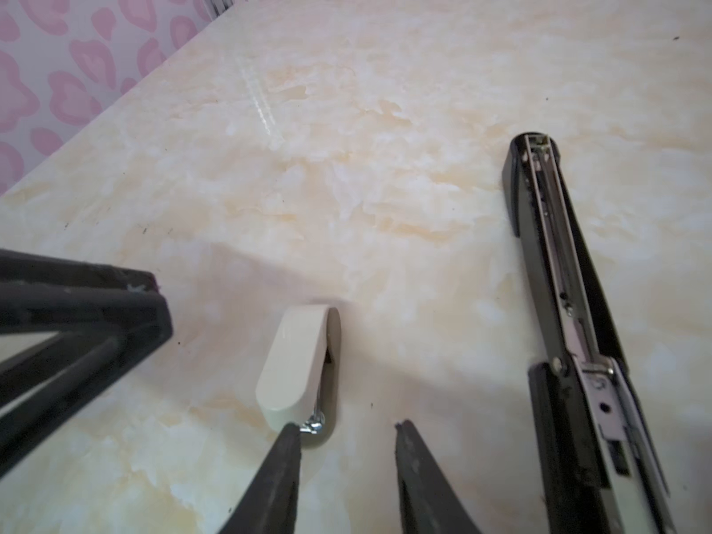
The distance between the camera and the spot at pixel <547, 169> comes out to 18.0 centimeters.
The depth of the spot at pixel <118, 495> is 15.3 centimeters.
How much farther the spot at pixel <214, 43> is than the spot at pixel <346, 186> from the camera: 19.6 centimeters.
The distance from the camera to the spot at pixel <25, 20> is 36.3 centimeters.
